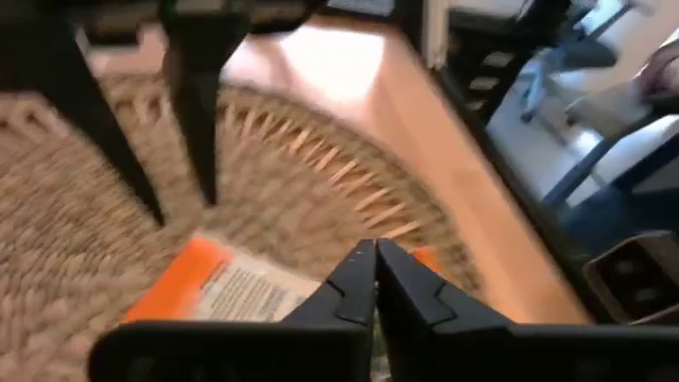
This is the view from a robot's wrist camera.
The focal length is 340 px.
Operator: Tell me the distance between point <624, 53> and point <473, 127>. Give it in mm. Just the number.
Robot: 2166
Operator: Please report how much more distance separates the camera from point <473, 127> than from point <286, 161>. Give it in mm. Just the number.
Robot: 100
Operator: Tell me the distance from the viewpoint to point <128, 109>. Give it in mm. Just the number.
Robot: 248
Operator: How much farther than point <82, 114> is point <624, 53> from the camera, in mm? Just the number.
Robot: 1729
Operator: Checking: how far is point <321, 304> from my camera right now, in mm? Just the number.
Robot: 64
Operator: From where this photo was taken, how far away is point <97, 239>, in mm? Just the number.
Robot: 181
